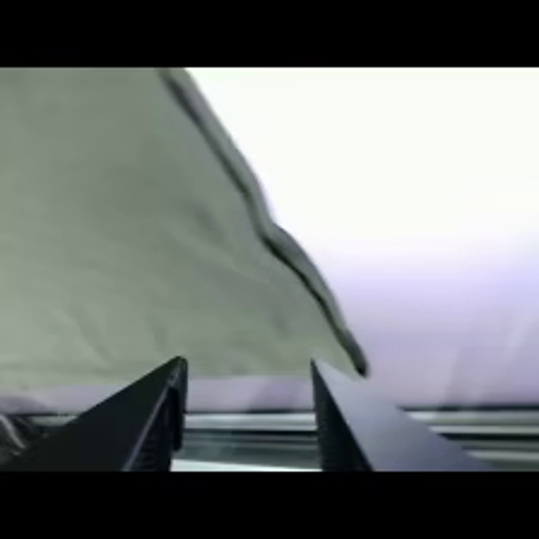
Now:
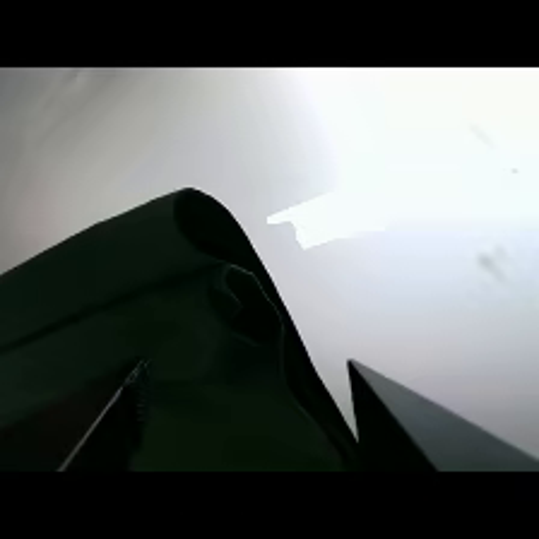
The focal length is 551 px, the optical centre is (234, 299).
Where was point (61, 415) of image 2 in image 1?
on the gripper
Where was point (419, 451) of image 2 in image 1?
on the gripper
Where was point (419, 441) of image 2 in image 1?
on the gripper
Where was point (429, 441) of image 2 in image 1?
on the gripper
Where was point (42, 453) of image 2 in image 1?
on the gripper
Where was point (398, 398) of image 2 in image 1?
on the gripper
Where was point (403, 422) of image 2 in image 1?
on the gripper
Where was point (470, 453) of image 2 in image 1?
on the gripper
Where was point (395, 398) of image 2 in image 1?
on the gripper
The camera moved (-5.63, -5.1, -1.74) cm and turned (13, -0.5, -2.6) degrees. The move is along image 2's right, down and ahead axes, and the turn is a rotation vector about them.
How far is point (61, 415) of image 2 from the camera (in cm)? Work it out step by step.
Match in image 1: it moves with the camera, so can't triangulate
Depth ≈ 12.1 cm
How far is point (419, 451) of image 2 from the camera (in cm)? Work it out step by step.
Match in image 1: it moves with the camera, so can't triangulate
Depth ≈ 11.4 cm
